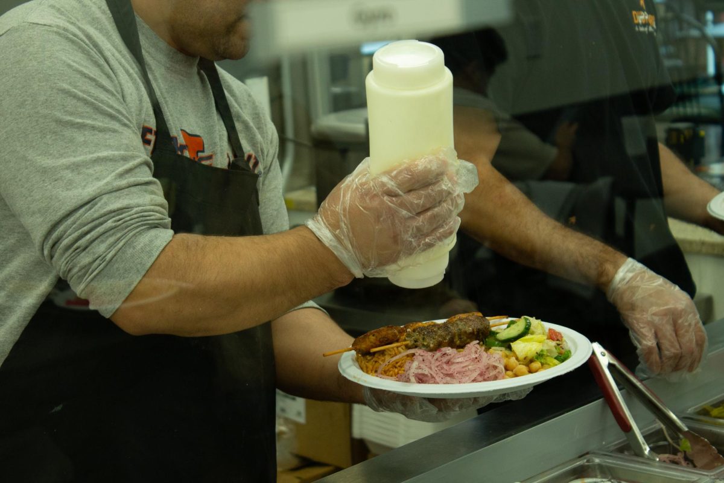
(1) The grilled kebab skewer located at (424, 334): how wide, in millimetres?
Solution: The grilled kebab skewer located at (424, 334): about 32 mm.
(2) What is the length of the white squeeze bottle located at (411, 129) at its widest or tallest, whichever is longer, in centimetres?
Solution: I'd say 23.8 cm.
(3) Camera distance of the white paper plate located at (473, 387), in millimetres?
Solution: Maybe 1242 mm.
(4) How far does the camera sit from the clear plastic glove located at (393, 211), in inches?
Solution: It's 48.3 in away.
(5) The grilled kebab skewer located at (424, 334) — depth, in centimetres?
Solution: It's roughly 141.1 cm from the lens.
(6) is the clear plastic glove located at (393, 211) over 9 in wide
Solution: no
